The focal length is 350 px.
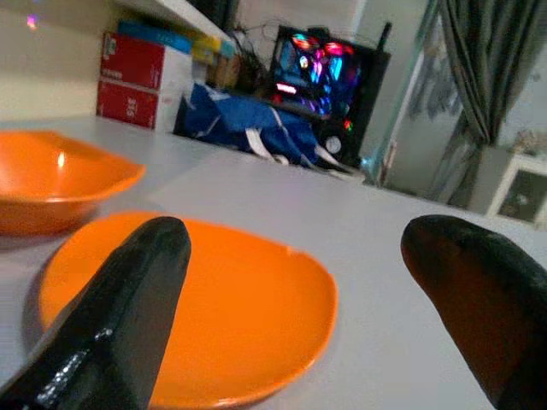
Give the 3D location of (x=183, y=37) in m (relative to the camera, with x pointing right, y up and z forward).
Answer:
(-0.243, 0.447, 0.929)

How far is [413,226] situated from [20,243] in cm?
29.4

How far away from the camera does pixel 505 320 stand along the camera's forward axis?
6.6 centimetres

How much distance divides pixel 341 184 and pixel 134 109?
0.531 m

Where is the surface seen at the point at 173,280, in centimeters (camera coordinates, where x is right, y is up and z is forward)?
(-2.6, -2.0, 8.9)

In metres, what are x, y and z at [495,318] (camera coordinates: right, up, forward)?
(0.044, -0.023, 0.068)

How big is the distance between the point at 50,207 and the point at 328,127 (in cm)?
95.9

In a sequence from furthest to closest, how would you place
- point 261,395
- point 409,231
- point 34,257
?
point 34,257, point 261,395, point 409,231

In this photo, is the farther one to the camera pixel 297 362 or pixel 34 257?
pixel 34 257

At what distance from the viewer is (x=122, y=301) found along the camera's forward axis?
63mm

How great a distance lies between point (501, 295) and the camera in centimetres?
6.6

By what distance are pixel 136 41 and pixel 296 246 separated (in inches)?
27.19

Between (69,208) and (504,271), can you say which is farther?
(69,208)

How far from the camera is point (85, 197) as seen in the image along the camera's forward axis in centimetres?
27.2

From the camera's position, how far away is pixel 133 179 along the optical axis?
1.074ft

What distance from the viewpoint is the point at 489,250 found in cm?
7.2

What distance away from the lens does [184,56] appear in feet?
3.003

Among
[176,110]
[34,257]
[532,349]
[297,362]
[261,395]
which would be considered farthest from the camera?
[176,110]

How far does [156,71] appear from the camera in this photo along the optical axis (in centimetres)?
82.0

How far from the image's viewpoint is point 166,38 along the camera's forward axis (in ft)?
2.774

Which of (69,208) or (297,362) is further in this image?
(69,208)

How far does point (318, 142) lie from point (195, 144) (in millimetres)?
453

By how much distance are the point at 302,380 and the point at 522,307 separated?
0.180 m
